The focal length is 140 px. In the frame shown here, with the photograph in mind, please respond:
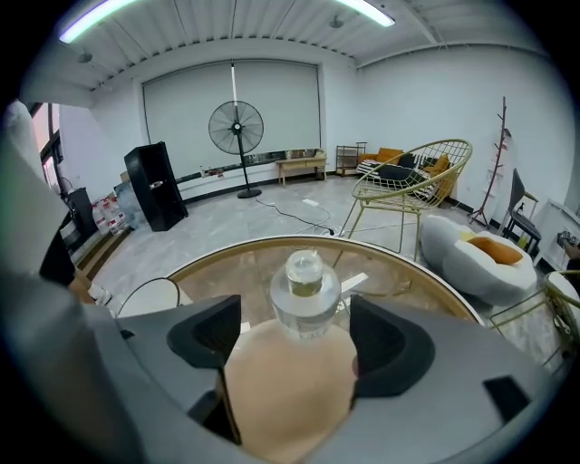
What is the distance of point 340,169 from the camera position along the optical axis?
295.3 centimetres

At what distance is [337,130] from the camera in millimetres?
2608

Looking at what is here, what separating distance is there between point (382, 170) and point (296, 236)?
102.92 inches

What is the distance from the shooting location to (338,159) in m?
2.946

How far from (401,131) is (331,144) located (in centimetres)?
150.3

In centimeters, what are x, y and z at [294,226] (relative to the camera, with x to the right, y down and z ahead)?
(0.1, -5.1, 121.6)

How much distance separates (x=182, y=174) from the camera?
2.066 meters

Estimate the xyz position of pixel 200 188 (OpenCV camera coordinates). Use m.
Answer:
(-1.733, -0.798, 2.206)

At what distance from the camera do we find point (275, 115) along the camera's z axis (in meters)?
2.218

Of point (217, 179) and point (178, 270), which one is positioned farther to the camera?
point (217, 179)

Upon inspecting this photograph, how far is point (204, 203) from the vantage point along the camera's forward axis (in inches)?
82.35

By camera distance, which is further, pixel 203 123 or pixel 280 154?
pixel 280 154

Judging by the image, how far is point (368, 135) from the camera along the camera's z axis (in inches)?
101.82

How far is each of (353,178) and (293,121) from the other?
5.764 feet

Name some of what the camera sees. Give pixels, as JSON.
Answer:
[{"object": "wire chair", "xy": [412, 177]}, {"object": "small container", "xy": [305, 289]}]

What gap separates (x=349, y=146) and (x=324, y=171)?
1.149 m

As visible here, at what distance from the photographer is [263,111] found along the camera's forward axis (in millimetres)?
2094

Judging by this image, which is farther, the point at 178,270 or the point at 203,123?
the point at 203,123
